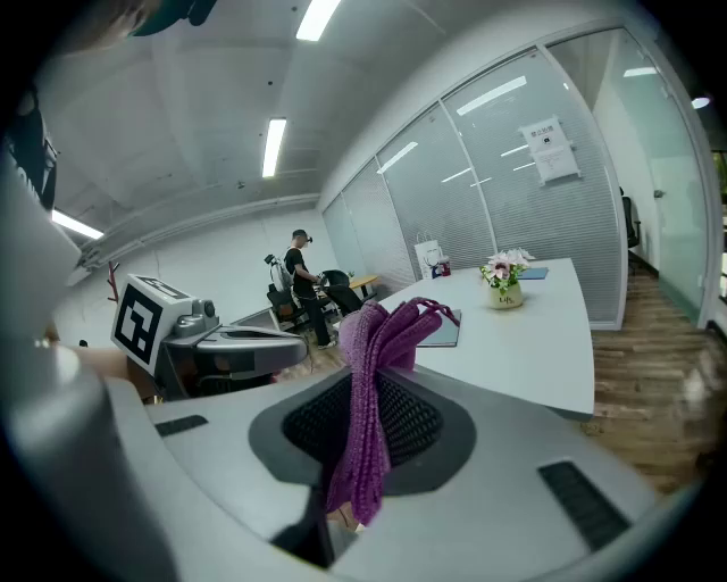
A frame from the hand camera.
[request] Quick one: depth of the spot at pixel (369,226)? A rough figure will do.
[reply] Roughly 2.8 m
[request] From where the camera stands, is the spot at pixel (366,279) or the spot at pixel (286,329) closer?
[reply] The spot at pixel (366,279)
[request] How far away does the spot at pixel (323,331) sit from the point where this was shot? A rough figure will do.
[reply] Roughly 2.5 m
[request] Distance from camera: which is greater, the spot at pixel (418,324) or the spot at pixel (262,319)?
[reply] The spot at pixel (262,319)
[request] In the actual world, the spot at pixel (277,300) is how far from the spot at pixel (366,279)? A rough figure will do.
[reply] Roughly 2.0 m
[request] Tell me if the spot at pixel (277,300) is beyond 7 m from the camera. (Y/N)
[reply] N
[request] The spot at pixel (418,324) to the spot at pixel (323,331), how far? A rough figure will do.
[reply] Roughly 2.5 m
